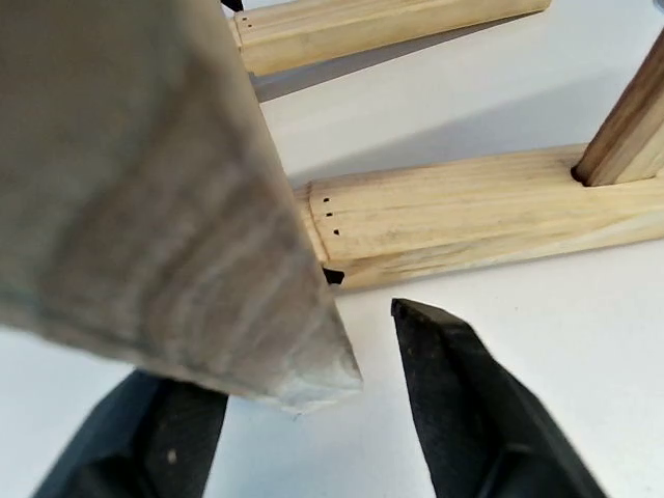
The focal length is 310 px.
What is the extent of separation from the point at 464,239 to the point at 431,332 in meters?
0.046

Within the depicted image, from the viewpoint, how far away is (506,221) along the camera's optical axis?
0.108m

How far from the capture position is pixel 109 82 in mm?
45

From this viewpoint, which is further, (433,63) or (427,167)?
(433,63)

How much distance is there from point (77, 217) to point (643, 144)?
16.0 cm

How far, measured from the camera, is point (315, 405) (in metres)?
0.102

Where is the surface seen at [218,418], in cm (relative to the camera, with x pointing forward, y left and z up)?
(7.7, 2.6, -3.4)

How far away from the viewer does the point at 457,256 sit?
0.372 feet

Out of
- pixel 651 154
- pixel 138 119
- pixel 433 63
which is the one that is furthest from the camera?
pixel 433 63

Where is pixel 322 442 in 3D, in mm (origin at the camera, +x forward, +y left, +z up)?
(97, 1, -51)

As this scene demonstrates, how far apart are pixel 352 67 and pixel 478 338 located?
230 mm

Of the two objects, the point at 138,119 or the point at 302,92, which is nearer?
the point at 138,119

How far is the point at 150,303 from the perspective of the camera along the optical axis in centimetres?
6.3

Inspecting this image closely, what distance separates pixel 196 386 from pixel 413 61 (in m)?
0.249

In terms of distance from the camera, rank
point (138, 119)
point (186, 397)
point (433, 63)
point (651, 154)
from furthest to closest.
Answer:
point (433, 63), point (651, 154), point (186, 397), point (138, 119)

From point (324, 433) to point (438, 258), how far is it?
0.229 feet

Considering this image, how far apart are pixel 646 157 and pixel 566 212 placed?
33 millimetres

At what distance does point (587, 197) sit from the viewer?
0.114 metres

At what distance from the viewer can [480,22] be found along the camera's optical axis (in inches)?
9.13

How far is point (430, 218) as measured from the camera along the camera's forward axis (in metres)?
0.110

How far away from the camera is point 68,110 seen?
0.143 feet

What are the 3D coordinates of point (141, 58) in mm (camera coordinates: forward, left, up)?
(46, 27, 32)

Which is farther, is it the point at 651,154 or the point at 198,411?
the point at 651,154
